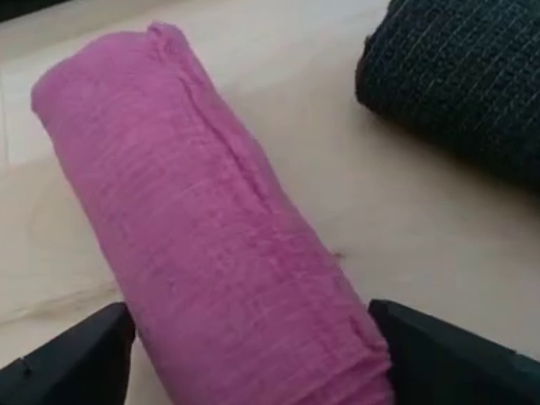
**Which direction, right or left, would a camera pan that heads toward the black roll at pixel (519, 92)?
1. left 2. right**
2. right

**Copying the photo's arrangement of the black roll at pixel (519, 92) and the pink roll at pixel (208, 245) onto a shelf, which side would the pink roll at pixel (208, 245) occupy, left or right?
1. left 2. right**
1. left

